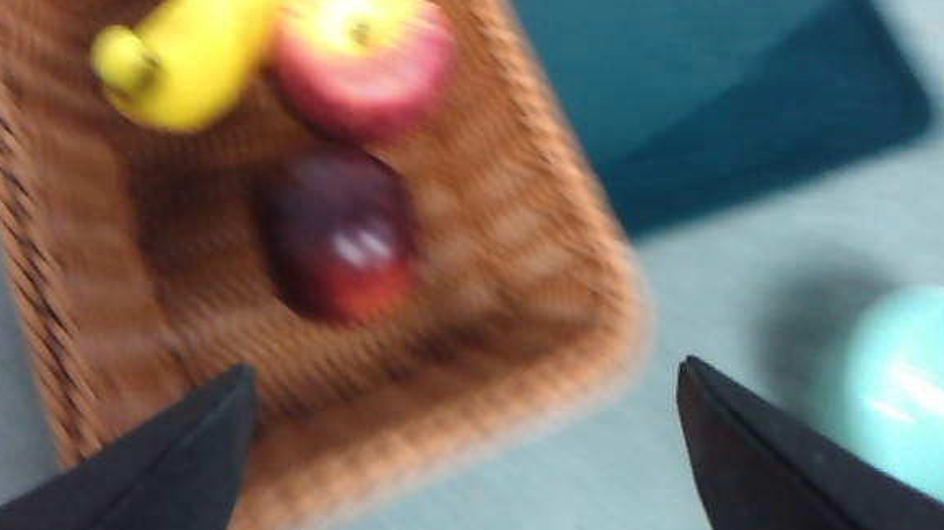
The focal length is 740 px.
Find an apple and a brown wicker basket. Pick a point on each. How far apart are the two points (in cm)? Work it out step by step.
Apple: at (365, 49), depth ≈ 27.2 cm
Brown wicker basket: at (140, 285), depth ≈ 27.8 cm
Difference in the image plane ≈ 12.2 cm
Depth difference = 27.8 − 27.2 = 0.6 cm
Distance = √(difference in the image plane² + depth difference²) = √(12.2² + 0.6²) = 12.2 cm
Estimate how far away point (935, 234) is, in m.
0.41
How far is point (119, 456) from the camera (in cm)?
9.1
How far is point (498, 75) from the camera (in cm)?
30.2
